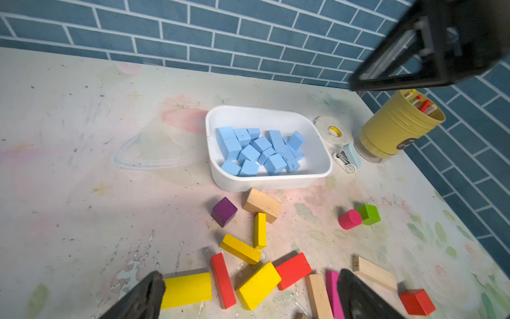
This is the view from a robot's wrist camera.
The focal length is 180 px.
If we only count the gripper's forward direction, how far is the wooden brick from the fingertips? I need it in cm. Around 18.3 centimeters
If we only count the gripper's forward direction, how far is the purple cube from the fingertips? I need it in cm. Around 15.8 centimeters
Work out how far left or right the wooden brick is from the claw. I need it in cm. Right: 2.3 centimeters
